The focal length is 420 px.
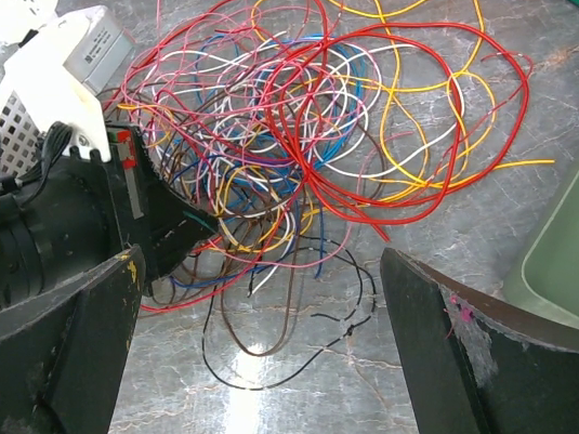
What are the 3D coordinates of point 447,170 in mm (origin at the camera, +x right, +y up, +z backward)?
(115, 34, -313)

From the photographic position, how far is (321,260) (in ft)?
1.022

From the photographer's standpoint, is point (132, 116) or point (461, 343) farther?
point (132, 116)

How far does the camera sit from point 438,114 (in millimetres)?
328

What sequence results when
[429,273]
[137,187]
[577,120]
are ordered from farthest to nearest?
[577,120]
[137,187]
[429,273]

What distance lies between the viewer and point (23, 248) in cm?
18.7

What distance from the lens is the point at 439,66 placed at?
0.339 metres

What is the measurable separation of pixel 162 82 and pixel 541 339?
0.403 metres

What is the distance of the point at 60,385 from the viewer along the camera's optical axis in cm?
8.8

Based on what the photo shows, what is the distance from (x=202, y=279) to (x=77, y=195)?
0.461ft

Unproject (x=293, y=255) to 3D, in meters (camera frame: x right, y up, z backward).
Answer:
(0.003, -0.029, -0.319)

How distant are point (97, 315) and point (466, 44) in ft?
1.124

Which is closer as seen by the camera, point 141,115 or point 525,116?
point 525,116

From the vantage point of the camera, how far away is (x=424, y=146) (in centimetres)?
31.6

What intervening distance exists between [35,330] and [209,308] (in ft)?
0.824

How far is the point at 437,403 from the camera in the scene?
107 mm

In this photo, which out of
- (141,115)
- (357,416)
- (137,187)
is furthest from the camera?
(141,115)

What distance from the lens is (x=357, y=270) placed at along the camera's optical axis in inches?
12.10

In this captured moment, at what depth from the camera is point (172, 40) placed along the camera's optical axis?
0.422 meters

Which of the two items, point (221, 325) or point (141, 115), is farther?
point (141, 115)

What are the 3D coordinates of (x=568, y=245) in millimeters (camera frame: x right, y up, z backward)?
(178, -18, -279)

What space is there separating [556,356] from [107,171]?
204mm

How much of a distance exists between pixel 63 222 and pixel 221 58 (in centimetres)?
25.2
